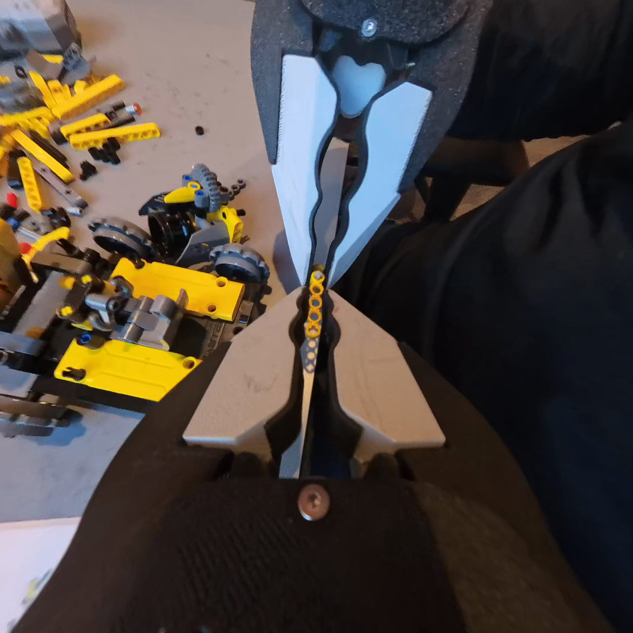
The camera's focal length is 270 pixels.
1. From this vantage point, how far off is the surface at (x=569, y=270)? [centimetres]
13.1
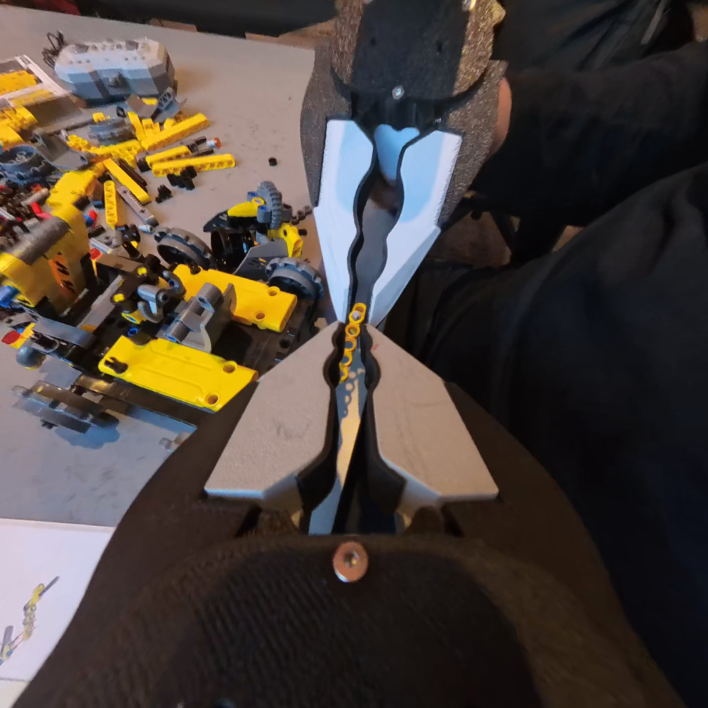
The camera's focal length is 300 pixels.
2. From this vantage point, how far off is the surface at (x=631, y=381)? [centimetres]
12.0
